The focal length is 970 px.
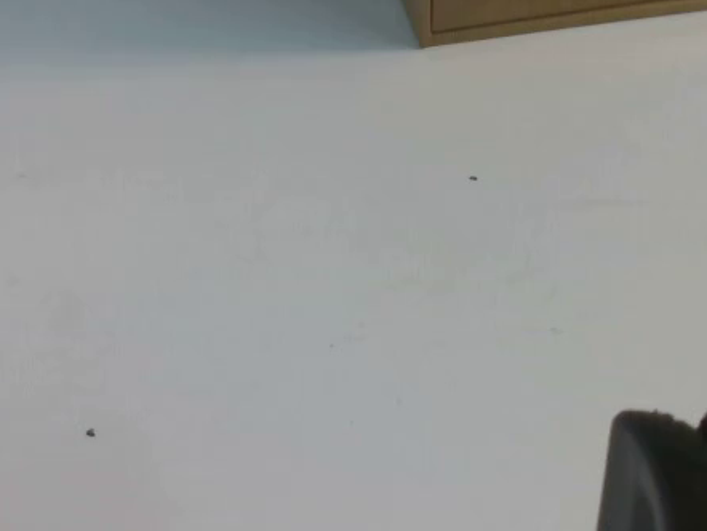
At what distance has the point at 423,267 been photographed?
0.976 ft

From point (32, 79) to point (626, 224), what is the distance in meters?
0.222

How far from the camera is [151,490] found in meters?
0.245

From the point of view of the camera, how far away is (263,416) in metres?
0.259

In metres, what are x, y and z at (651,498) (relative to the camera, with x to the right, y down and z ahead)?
(0.029, 0.023, 0.098)

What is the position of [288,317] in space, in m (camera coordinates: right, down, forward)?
(-0.019, 0.015, 0.287)

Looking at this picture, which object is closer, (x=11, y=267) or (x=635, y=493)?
(x=635, y=493)

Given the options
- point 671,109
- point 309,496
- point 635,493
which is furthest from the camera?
point 671,109

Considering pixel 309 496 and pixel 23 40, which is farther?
pixel 23 40

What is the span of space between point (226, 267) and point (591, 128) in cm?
13.6

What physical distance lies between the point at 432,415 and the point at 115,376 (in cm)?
8.9

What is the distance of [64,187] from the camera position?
12.75 inches

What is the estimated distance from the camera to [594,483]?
0.246 m

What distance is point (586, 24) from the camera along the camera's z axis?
0.374 meters

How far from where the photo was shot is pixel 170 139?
339mm

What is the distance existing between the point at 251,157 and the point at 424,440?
0.423 feet

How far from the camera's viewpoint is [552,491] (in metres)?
0.239

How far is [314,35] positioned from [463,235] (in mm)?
120

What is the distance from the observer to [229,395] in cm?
26.4

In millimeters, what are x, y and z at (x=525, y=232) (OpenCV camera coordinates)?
(54, -10, 306)

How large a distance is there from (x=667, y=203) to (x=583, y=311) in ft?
0.172

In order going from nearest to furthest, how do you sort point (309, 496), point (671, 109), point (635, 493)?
point (635, 493) < point (309, 496) < point (671, 109)

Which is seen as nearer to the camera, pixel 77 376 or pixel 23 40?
pixel 77 376
